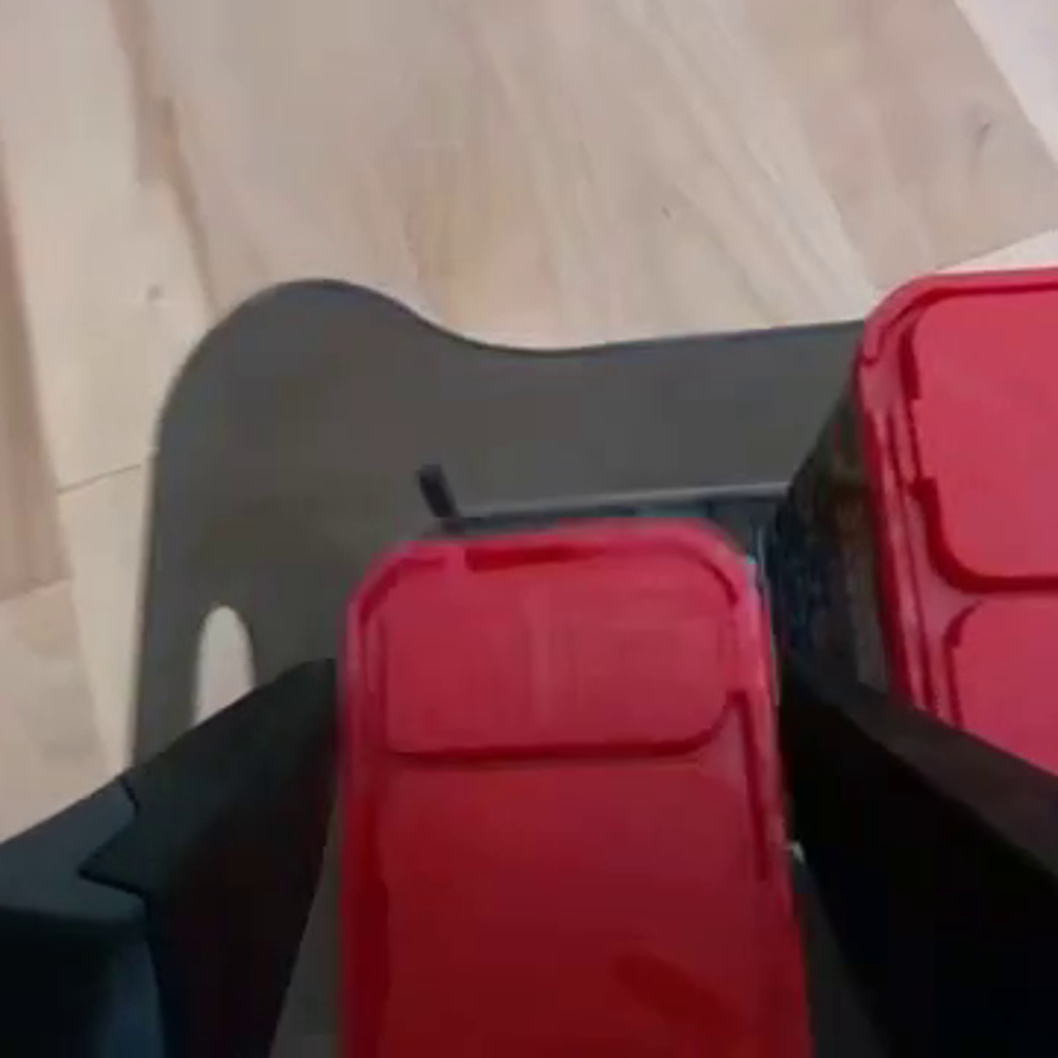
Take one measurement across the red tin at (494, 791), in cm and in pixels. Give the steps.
True size ≈ 4.4 cm
Edge pixels: (336, 793), (779, 788)
Apparent size = √((779 − 336)² + (793 − 788)²) = 443 px
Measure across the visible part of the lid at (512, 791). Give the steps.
True size ≈ 4.3 cm
Edge pixels: (338, 794), (779, 787)
Apparent size = √((779 − 338)² + (794 − 787)²) = 441 px
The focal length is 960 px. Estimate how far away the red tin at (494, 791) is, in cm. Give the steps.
Depth = focal length × true size / apparent size = 960 × 4.4 / 443 = 9.5 cm
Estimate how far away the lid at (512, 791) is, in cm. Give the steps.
Depth = focal length × true size / apparent size = 960 × 4.3 / 441 = 9.4 cm
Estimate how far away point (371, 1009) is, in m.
0.09
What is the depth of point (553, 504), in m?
0.20
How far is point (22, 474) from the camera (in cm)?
21.9
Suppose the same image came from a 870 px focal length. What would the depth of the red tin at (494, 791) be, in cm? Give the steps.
Depth = focal length × true size / apparent size = 870 × 4.4 / 443 = 8.6 cm
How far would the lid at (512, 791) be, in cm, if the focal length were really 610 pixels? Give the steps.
Depth = focal length × true size / apparent size = 610 × 4.3 / 441 = 5.9 cm
